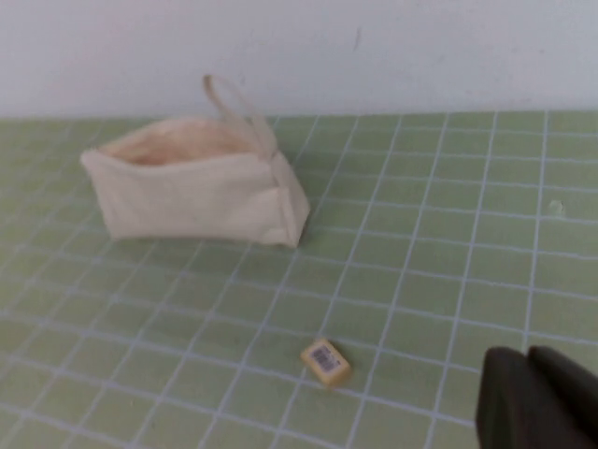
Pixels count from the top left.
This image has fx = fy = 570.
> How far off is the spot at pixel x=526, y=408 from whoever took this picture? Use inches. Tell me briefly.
Close to 3.5 inches.
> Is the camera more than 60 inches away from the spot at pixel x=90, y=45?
No.
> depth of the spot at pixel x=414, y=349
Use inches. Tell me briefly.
Somewhere near 16.2 inches.
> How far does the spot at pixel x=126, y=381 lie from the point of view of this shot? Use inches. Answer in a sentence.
It's about 17.2 inches away.
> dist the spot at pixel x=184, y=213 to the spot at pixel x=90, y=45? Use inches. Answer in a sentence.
I'd say 12.7 inches.
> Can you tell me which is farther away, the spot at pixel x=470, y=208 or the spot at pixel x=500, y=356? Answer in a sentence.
The spot at pixel x=470, y=208 sits farther back.
